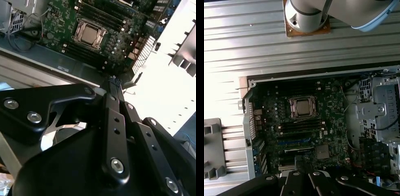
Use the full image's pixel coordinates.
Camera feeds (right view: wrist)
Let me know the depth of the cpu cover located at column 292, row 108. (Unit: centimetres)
54.9

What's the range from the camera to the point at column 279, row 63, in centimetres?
57.2

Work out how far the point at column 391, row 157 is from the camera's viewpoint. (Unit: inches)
19.2

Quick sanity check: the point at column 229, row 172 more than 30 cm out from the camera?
yes

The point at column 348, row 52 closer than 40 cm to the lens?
no

